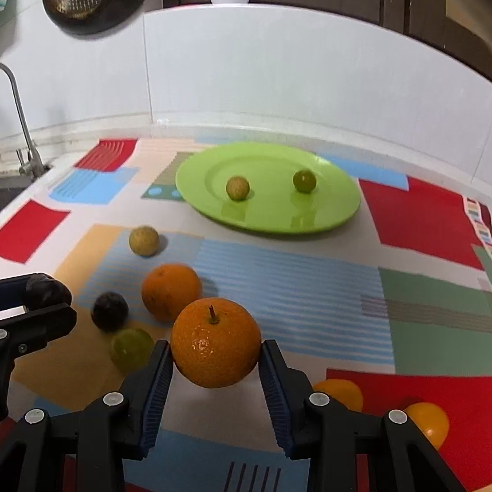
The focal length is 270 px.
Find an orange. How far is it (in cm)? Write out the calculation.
Location: (215, 340)
Endpoints: (170, 342), (260, 342)
Apparent size = 260 - 170 = 90 px
Physical size ~ 3.8 cm
Depth = focal length * physical size / apparent size = 270 * 3.8 / 90 = 11.4 cm
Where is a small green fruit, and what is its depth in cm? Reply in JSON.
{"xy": [304, 180], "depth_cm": 29.0}
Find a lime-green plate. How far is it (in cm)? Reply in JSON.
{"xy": [274, 208], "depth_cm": 28.0}
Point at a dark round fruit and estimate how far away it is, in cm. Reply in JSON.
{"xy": [109, 312], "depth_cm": 17.4}
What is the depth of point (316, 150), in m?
0.37
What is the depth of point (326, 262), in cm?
23.0
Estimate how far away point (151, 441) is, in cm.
7.3
